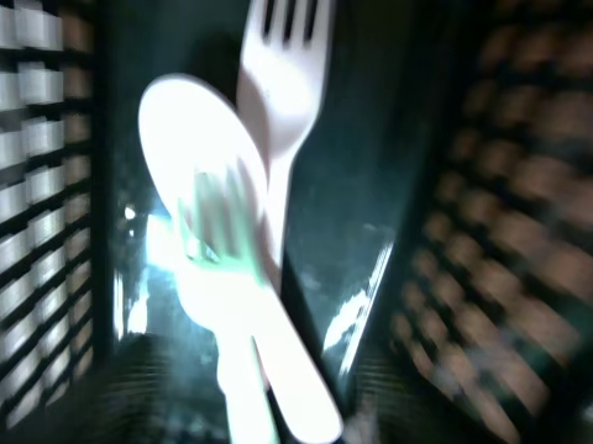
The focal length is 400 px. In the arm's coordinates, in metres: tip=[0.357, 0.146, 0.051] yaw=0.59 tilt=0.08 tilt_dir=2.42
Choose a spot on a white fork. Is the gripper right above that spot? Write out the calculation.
White fork: at (283, 65)
Spot straight below the gripper: (261, 300)
Offset right in the picture ~ 0.005 m
Offset up in the picture ~ 0.067 m
Picture right, in the arm's axes = (cos(yaw), sin(yaw)) = (cos(0.59), sin(0.59)) = (0.831, 0.556)
Picture up, in the arm's axes = (-sin(yaw), cos(yaw)) = (-0.556, 0.831)
Move = offset right * picture right + offset up * picture up = 0.005 * (0.831, 0.556) + 0.067 * (-0.556, 0.831) = (-0.033, 0.058) m
New position = tip + move = (0.357, 0.146) + (-0.033, 0.058) = (0.324, 0.204) m
Distance to move = sqrt((-0.033)**2 + 0.058**2) = 0.067 m
Lined up (within 0.02 m)? 0.067 >= 0.02, so no
